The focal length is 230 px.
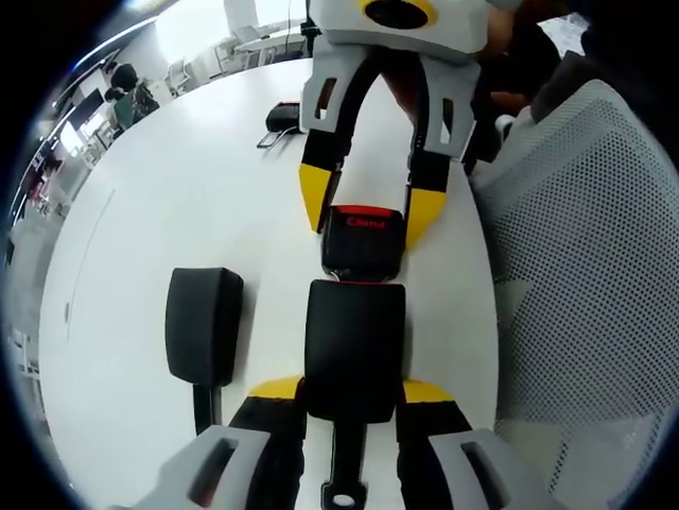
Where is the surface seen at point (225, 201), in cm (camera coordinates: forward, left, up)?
(17.6, 11.3, 6.3)

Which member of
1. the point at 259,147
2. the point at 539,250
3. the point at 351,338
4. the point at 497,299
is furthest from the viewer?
the point at 259,147

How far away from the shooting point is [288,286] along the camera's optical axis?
0.477 ft

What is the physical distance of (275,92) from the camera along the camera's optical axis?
0.881ft

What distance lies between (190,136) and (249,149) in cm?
16.0

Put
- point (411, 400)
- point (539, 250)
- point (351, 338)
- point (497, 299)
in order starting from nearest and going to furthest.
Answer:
1. point (411, 400)
2. point (351, 338)
3. point (539, 250)
4. point (497, 299)

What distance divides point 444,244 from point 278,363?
0.141m

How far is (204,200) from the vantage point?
0.179 meters

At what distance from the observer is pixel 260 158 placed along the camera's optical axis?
0.196 meters

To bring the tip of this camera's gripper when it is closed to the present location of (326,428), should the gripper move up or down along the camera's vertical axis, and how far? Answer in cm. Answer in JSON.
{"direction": "down", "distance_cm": 3.7}

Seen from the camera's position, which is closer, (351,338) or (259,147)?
(351,338)

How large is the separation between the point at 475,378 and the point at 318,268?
13.1cm

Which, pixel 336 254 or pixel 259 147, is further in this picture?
pixel 259 147

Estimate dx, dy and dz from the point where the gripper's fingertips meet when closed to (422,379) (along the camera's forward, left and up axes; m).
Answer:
(0.006, -0.041, -0.008)

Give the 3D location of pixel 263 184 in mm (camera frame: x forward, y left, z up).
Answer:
(181, 77, 78)

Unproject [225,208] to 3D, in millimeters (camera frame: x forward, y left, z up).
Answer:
(173, 110, 55)

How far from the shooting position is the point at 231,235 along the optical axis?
0.162 meters

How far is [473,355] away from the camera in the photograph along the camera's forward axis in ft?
0.412

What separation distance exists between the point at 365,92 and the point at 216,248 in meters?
0.156

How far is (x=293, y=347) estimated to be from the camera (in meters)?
0.130

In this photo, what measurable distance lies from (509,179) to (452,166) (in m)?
0.060

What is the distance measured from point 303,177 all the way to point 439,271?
10.9 cm

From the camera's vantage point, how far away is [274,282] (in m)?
0.146

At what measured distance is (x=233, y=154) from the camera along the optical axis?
0.203 m

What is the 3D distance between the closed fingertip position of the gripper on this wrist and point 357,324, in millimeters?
34

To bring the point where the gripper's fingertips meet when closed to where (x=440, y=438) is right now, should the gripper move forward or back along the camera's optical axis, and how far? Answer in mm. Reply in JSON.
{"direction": "back", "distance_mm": 65}

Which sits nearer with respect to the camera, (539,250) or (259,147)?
(539,250)
